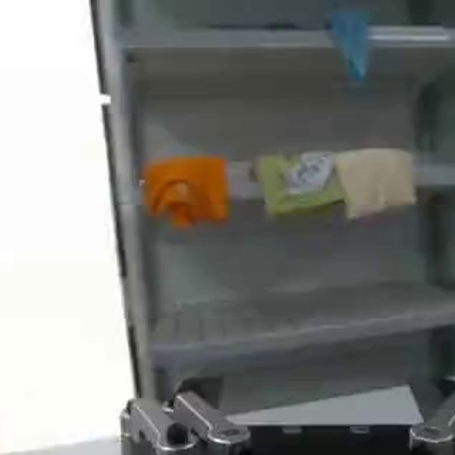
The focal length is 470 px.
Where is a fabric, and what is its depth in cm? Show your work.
Position in the image: (374, 171)
Edges: (371, 149), (385, 209)
Size in pixels = √((385 − 371)² + (209 − 149)²) = 62 px
Real size ≈ 15.0 cm
Distance from the camera = focal length × real size ÷ size in pixels = 470 × 15.0 ÷ 62 = 113.7 cm
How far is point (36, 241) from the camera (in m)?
1.550
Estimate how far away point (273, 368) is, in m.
1.505
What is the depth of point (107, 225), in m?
1.563
